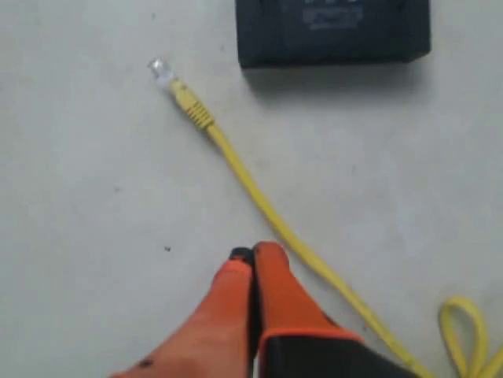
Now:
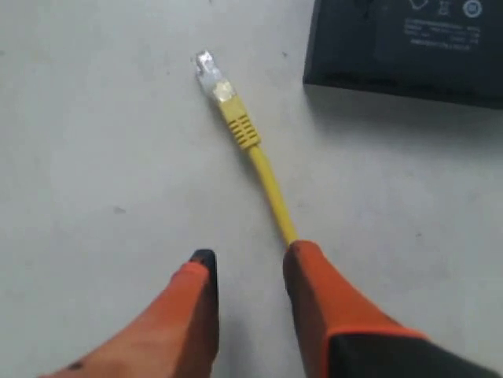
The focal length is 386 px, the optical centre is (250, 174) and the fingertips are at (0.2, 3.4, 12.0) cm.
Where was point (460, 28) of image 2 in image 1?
[346, 11]
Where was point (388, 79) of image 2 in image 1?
[301, 58]
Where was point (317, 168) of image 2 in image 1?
[266, 134]
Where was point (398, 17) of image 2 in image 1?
[296, 11]
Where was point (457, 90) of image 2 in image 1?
[356, 58]
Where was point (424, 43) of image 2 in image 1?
[321, 28]
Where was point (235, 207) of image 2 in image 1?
[206, 174]
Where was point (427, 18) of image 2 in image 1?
[319, 7]
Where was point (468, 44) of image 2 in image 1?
[356, 22]
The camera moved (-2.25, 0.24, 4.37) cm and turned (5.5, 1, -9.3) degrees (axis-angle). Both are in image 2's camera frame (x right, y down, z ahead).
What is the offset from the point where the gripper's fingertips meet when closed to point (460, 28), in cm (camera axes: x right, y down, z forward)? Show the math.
In image 1: (346, 11)
Lens distortion: small
Corrected for the turn = (346, 11) rotated by (-5.5, -1, 9.3) degrees = (357, 70)
Shift in x = 357 − 460 = -103 px
Pixels from centre = 357 − 250 = 107 px
Depth = (focal length × move right − pixels from centre × move ahead) / shift = (386 × (-2.25) − 107 × 4.37) / (-103) = (-868.5 − 467.59) / (-103) = -1336.09 / (-103) = 13.0 cm
Right of the camera = (x − centre x) × depth / focal length = (460 − 250) × 13.0 / 386 = 7.1 cm
Down from the camera = (y − centre y) × depth / focal length = (28 − 174) × 13.0 / 386 = -4.9 cm
Offset = (right, down, depth) − fingertips = (7.1, -4.9, 13.0) − (0.2, 3.4, 12.0) = (6.9, -8.3, 1.0) cm
Between the fingers? no
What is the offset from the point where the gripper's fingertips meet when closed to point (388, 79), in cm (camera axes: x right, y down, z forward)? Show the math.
In image 1: (301, 58)
Lens distortion: small
Corrected for the turn = (301, 58) rotated by (-5.5, -1, 9.3) degrees = (308, 106)
Shift in x = 308 − 388 = -80 px
Pixels from centre = 308 − 250 = 58 px
Depth = (focal length × move right − pixels from centre × move ahead) / shift = (386 × (-2.25) − 58 × 4.37) / (-80) = (-868.5 − 253.46) / (-80) = -1121.96 / (-80) = 14.0 cm
Right of the camera = (x − centre x) × depth / focal length = (388 − 250) × 14.0 / 386 = 5.0 cm
Down from the camera = (y − centre y) × depth / focal length = (79 − 174) × 14.0 / 386 = -3.4 cm
Offset = (right, down, depth) − fingertips = (5.0, -3.4, 14.0) − (0.2, 3.4, 12.0) = (4.8, -6.8, 2.0) cm
Between the fingers? no
